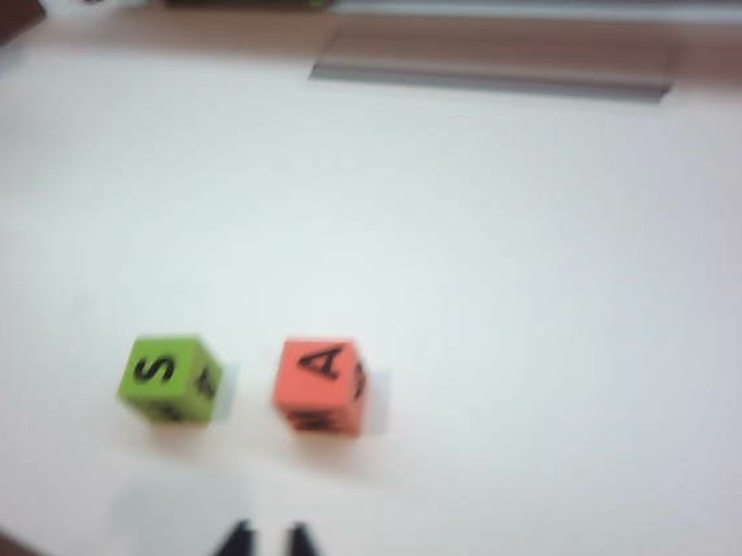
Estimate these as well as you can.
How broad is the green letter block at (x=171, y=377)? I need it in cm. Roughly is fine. 7
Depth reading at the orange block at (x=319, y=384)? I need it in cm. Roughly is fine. 38
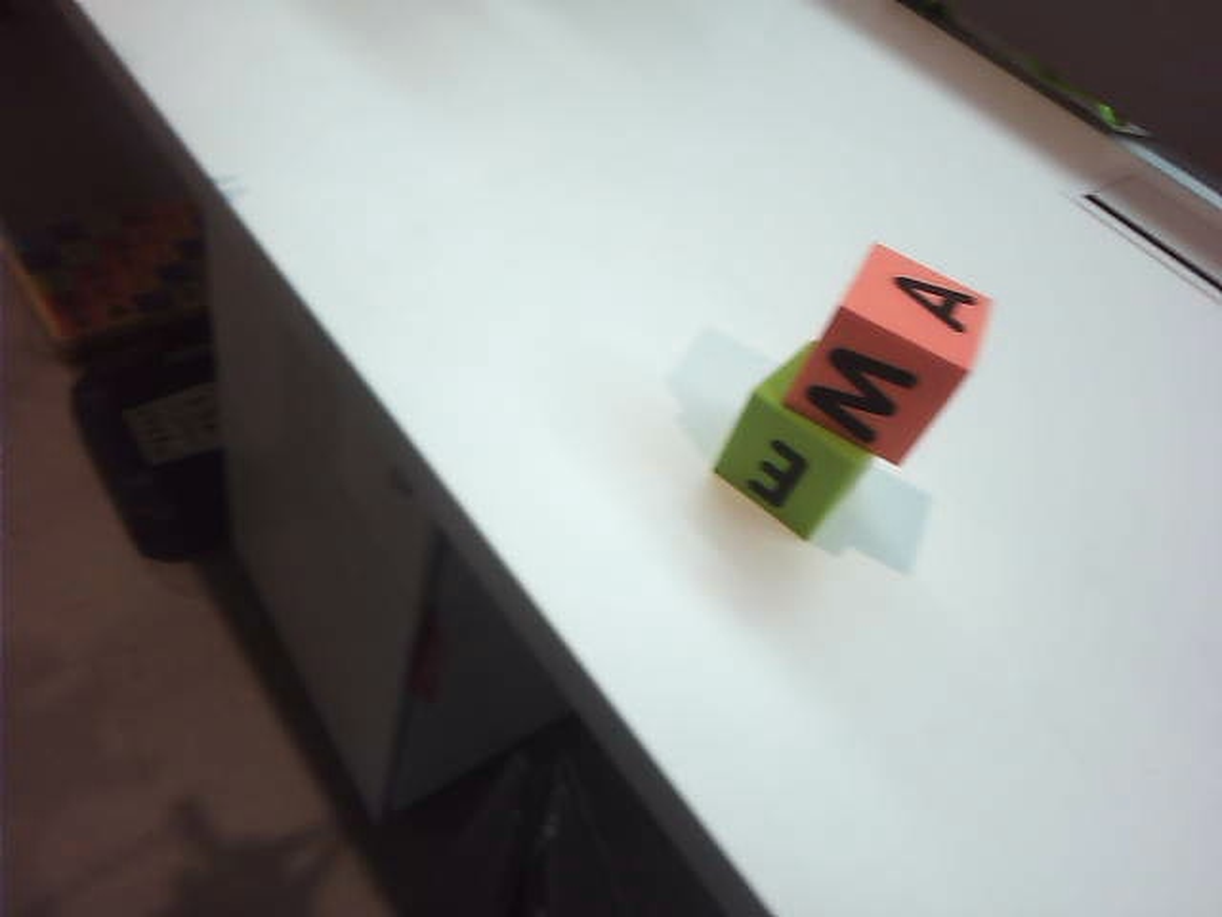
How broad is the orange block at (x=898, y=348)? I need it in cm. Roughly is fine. 5
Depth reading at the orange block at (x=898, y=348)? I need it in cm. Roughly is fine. 29
